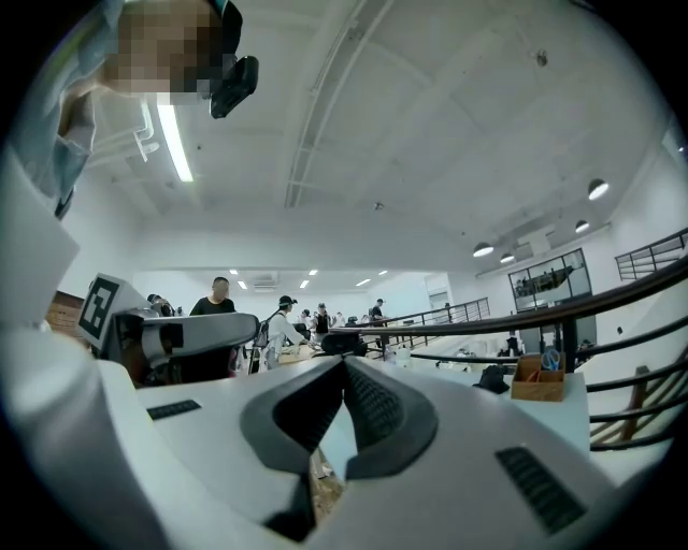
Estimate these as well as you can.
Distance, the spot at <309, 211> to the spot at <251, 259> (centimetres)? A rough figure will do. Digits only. 153
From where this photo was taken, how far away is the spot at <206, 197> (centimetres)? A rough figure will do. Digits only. 243
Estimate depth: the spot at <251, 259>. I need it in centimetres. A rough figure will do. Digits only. 272
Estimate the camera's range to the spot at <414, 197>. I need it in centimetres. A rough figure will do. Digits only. 336
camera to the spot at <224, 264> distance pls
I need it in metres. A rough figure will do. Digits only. 2.52
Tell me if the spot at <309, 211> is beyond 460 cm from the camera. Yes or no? no
